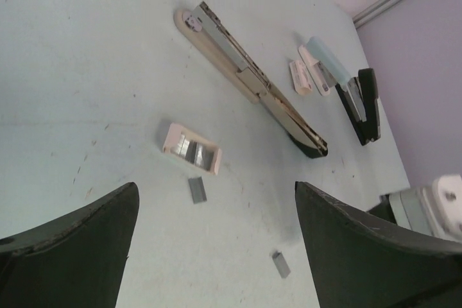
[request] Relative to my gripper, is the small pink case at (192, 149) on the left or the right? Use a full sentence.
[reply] Compared with the jaws, the small pink case at (192, 149) is off to the left.
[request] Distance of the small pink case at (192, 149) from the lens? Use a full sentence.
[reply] The small pink case at (192, 149) is at a depth of 28.4 cm.
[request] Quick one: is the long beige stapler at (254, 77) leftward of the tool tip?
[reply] No.
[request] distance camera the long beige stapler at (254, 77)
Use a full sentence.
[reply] Looking through the camera, the long beige stapler at (254, 77) is about 35.7 cm away.
